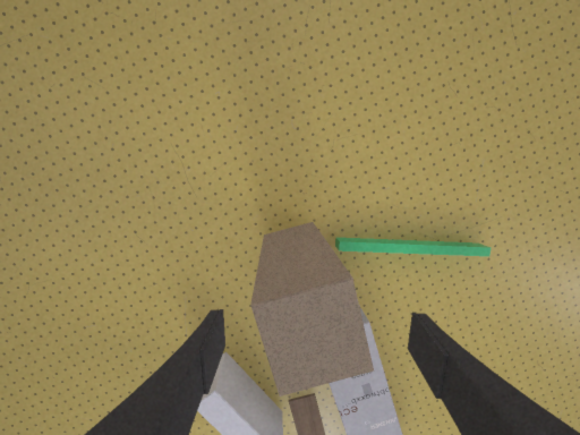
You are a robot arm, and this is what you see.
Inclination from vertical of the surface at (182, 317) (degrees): 90
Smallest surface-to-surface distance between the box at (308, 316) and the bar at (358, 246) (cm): 1.7
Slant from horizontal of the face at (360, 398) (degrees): 0
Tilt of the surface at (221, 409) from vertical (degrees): 90
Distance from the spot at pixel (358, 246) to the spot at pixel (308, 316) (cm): 14.3
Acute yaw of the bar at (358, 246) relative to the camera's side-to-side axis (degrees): 3
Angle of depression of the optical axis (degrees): 79
